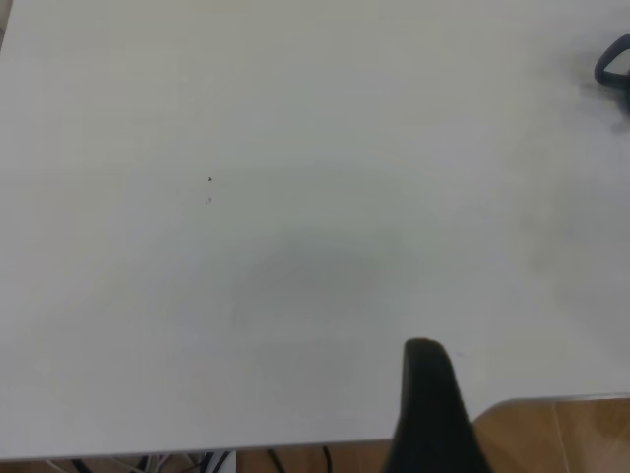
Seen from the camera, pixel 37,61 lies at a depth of 62.7 centimeters.
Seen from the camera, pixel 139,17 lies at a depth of 65.3 centimeters.
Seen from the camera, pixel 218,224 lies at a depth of 54.2 centimeters.
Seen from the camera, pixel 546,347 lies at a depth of 48.9 centimeters.
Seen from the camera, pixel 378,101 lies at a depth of 60.0 centimeters.
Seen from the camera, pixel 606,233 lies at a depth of 53.3 centimeters.
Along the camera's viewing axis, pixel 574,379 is 47.7 centimeters out.
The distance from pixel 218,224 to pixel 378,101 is 20.3 centimeters.
